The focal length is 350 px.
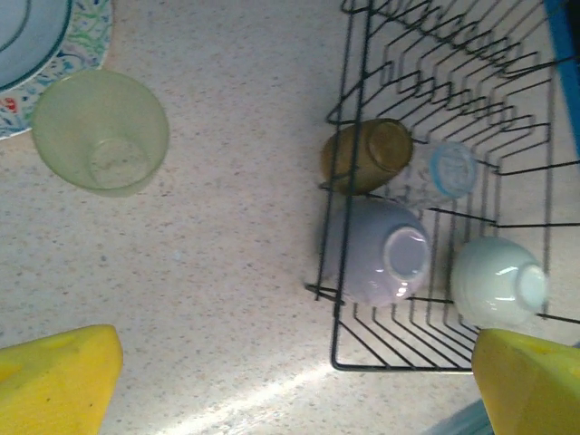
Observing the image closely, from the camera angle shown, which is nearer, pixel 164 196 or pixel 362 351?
pixel 164 196

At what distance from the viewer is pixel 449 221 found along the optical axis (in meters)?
0.461

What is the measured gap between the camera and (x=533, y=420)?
71 mm

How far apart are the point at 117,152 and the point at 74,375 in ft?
0.961

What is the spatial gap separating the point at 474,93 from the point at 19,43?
0.532 meters

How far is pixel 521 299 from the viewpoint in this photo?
0.382 m

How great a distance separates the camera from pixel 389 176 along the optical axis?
13.04 inches

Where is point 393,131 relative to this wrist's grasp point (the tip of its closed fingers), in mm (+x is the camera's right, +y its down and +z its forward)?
(92, -111, 224)

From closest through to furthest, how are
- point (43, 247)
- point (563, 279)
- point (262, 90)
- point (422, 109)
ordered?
point (43, 247) → point (262, 90) → point (422, 109) → point (563, 279)

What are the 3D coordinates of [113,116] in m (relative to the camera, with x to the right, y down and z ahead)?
(-0.136, -0.078, 0.271)

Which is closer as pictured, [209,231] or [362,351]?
[209,231]

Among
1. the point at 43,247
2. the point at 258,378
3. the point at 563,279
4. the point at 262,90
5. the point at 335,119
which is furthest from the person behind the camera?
the point at 563,279

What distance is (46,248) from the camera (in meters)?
0.302

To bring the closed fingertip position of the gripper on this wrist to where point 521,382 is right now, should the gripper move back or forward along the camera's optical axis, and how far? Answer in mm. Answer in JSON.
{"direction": "back", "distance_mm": 19}

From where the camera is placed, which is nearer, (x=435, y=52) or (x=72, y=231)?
(x=72, y=231)

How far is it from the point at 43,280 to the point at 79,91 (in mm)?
175

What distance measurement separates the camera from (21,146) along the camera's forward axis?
0.301m

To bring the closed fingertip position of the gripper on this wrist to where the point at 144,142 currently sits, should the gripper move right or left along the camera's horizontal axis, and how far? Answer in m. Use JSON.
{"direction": "left", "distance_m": 0.128}

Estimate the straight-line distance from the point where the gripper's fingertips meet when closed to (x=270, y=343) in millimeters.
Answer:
292

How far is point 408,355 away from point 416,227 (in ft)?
0.605

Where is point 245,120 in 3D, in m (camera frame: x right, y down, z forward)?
(-0.048, -0.102, 0.375)

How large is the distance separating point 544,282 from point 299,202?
28.9 centimetres

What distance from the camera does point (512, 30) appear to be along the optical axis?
0.533 meters

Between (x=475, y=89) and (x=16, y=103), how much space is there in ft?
1.782

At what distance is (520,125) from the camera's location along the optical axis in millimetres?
532

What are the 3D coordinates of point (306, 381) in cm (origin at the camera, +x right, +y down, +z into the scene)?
(1.8, 17.7, 37.8)

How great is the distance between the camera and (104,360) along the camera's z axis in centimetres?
8.7
